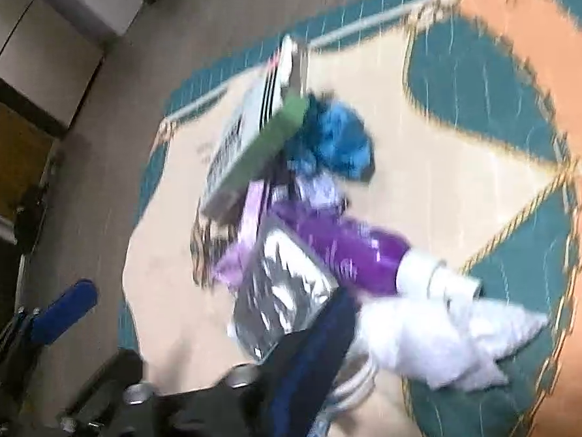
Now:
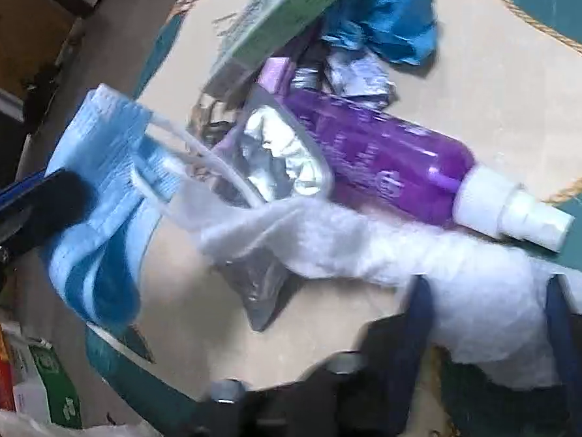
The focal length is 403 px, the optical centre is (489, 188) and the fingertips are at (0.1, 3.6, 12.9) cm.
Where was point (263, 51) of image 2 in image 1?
[244, 180]
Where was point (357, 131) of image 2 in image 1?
[323, 232]
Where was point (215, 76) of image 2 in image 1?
[209, 202]
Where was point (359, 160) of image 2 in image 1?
[326, 253]
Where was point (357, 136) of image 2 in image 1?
[323, 235]
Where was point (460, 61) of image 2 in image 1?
[391, 165]
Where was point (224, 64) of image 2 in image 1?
[214, 193]
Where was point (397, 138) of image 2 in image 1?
[350, 234]
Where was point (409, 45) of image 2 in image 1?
[350, 161]
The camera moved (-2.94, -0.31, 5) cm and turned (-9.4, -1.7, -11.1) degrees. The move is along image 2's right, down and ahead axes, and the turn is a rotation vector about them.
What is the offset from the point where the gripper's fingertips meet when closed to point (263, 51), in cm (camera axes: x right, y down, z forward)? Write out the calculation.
In image 1: (244, 180)
Lens distortion: too large to triangulate
Depth by eye ≈ 16.7 cm
Right of the camera ≈ -11.1 cm
Down from the camera ≈ -6.7 cm
Offset = (right, down, depth) - fingertips = (-11.1, -6.7, 16.7) - (0.1, 3.6, 12.9) = (-11.2, -10.3, 3.8) cm
Between the fingers? no
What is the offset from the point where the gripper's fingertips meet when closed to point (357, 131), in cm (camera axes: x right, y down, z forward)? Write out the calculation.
In image 1: (323, 232)
Lens distortion: too large to triangulate
Depth by eye ≈ 13.8 cm
Right of the camera ≈ -4.7 cm
Down from the camera ≈ -2.0 cm
Offset = (right, down, depth) - fingertips = (-4.7, -2.0, 13.8) - (0.1, 3.6, 12.9) = (-4.8, -5.6, 0.9) cm
Between the fingers? no
